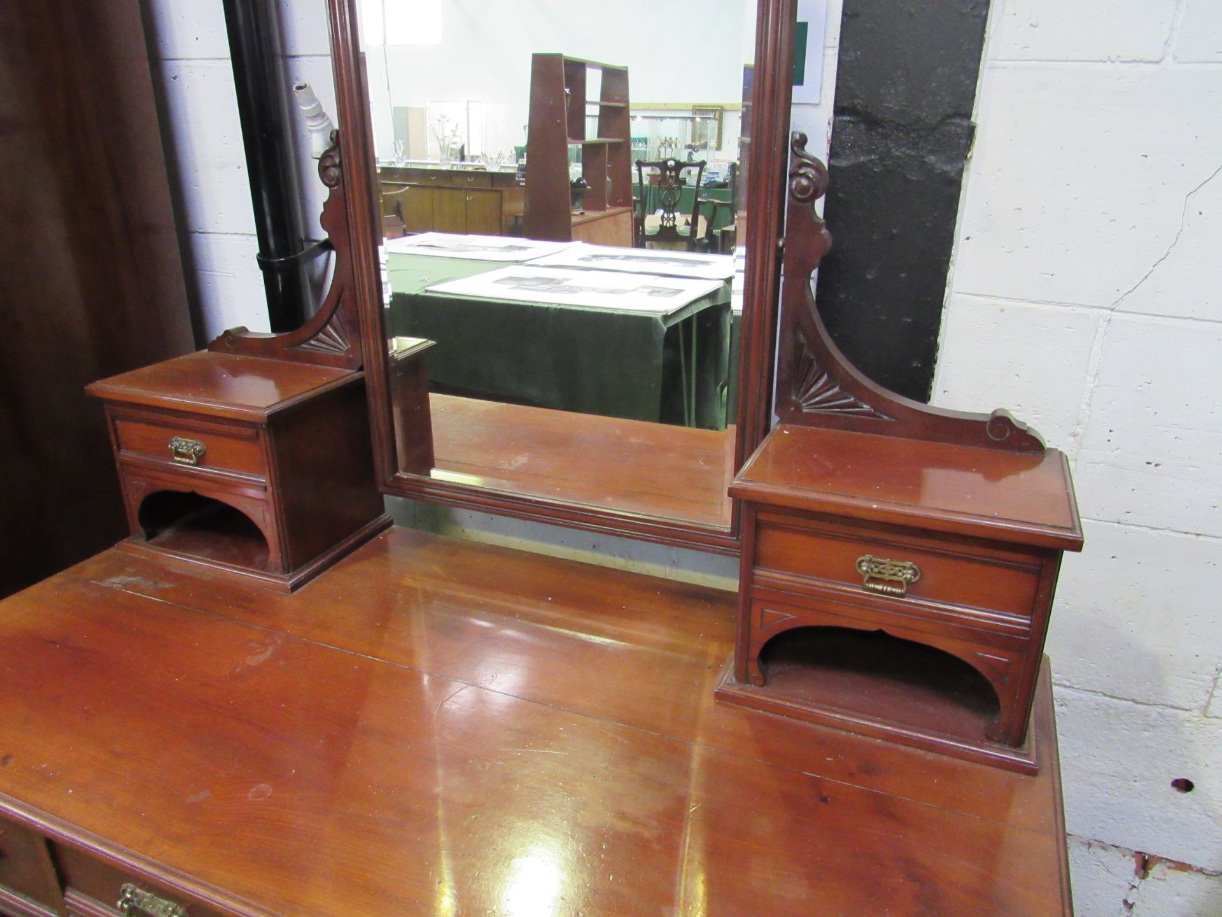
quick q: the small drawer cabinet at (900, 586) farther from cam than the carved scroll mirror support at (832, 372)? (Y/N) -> N.
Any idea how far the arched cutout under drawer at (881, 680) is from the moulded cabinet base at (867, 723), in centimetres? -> 5.3
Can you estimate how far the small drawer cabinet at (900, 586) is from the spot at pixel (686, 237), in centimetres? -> 34.6
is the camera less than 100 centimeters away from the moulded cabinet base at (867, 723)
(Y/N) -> Y.
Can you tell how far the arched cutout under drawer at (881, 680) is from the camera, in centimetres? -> 86.2
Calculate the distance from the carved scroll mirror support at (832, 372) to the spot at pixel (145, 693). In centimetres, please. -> 61.5
